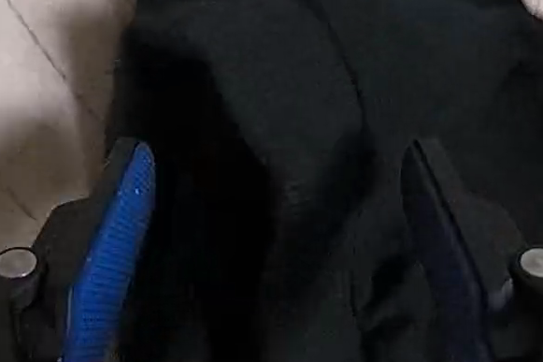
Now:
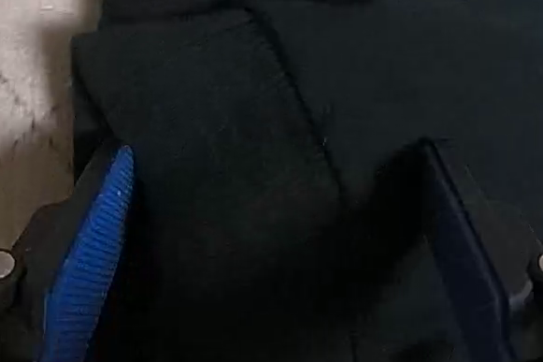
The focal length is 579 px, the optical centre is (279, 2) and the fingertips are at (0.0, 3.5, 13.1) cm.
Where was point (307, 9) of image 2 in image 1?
[297, 16]
